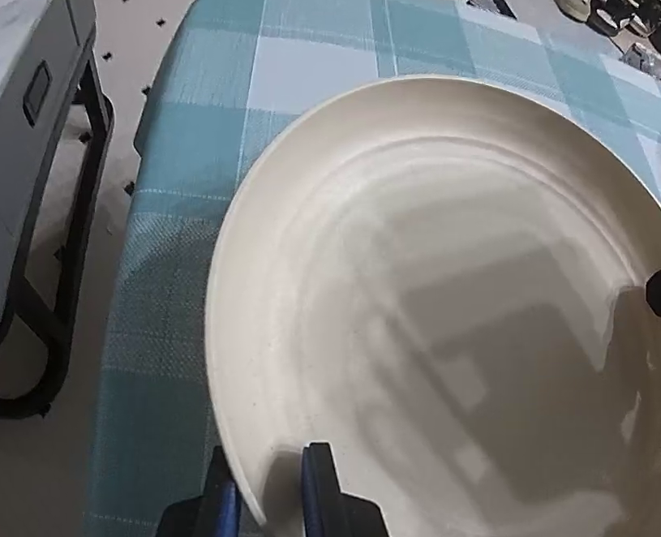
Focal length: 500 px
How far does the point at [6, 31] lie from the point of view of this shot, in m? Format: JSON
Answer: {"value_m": 0.385}
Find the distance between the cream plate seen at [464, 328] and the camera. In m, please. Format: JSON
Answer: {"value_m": 0.163}
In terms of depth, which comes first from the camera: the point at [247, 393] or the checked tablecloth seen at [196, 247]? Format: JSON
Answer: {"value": "point at [247, 393]"}
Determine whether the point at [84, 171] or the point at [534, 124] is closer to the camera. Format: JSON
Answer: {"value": "point at [534, 124]"}
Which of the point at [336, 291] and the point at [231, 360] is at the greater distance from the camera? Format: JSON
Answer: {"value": "point at [336, 291]"}
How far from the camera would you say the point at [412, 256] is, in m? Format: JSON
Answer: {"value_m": 0.165}
